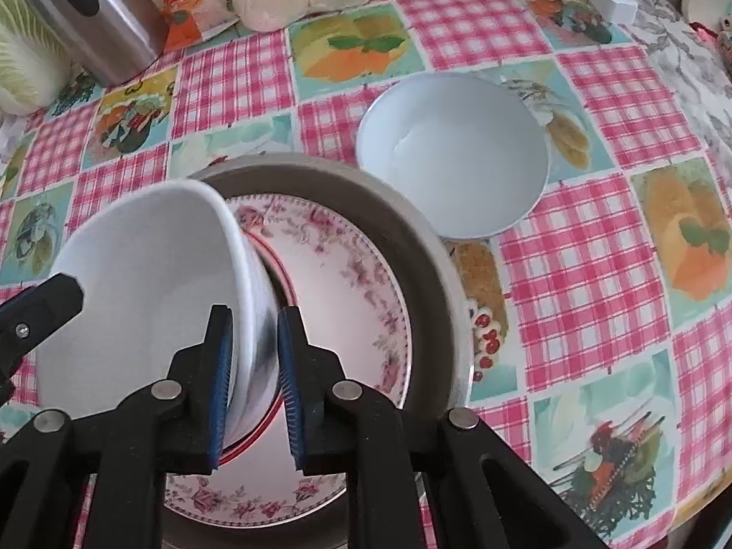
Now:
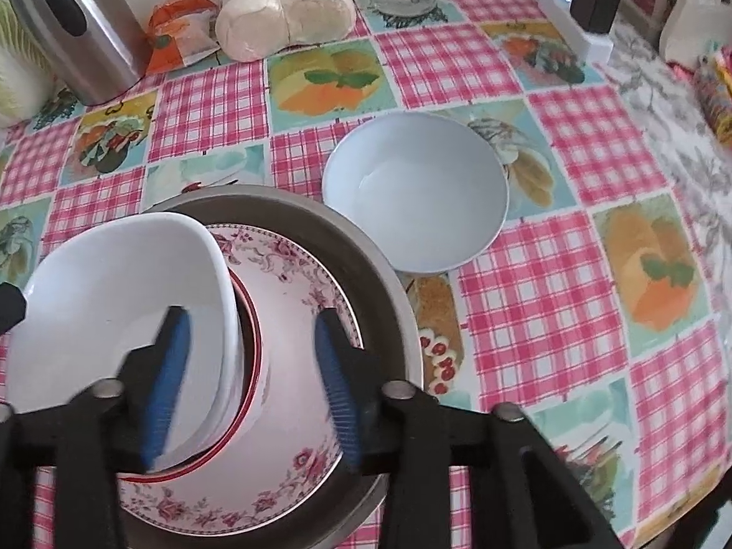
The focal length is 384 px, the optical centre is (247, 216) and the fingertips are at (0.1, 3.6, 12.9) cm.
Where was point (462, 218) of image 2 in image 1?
[504, 181]
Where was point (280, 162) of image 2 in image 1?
[309, 131]
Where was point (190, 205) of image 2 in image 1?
[218, 178]
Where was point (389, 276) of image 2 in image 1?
[432, 242]
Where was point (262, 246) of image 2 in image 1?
[296, 216]
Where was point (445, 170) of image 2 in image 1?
[481, 131]
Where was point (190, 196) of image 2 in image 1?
[216, 169]
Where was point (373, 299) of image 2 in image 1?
[416, 268]
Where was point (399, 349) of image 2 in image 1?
[445, 320]
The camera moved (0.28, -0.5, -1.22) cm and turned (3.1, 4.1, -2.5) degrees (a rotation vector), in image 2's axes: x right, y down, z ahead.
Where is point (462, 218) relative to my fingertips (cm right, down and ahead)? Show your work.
In image 1: (504, 181)
Lens distortion: too large to triangulate
Depth ~ 21.5 cm
Right of the camera ~ 13.6 cm
Down from the camera ~ 0.2 cm
Offset = (right, down, depth) - fingertips = (13.6, 0.2, 21.5) - (0.1, 3.6, 12.9) = (13.5, -3.4, 8.6) cm
If I closed now, would that point be between the fingertips? no
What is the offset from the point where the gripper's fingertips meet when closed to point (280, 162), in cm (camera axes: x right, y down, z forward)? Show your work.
In image 1: (309, 131)
Lens distortion: small
With the camera's turn undone = (309, 131) rotated by (-3.1, -4.1, 2.5) degrees = (284, 155)
Parallax in y = 155 - 162 = -7 px, too small to triangulate
Depth ~ 31.5 cm
Right of the camera = (x - centre x) * depth / focal length = (280 - 247) * 31.5 / 384 = 2.7 cm
Down from the camera = (y - centre y) * depth / focal length = (162 - 216) * 31.5 / 384 = -4.4 cm
Offset = (right, down, depth) - fingertips = (2.7, -4.4, 31.5) - (0.1, 3.6, 12.9) = (2.6, -8.0, 18.6) cm
If I closed now, would that point be between the fingertips? no
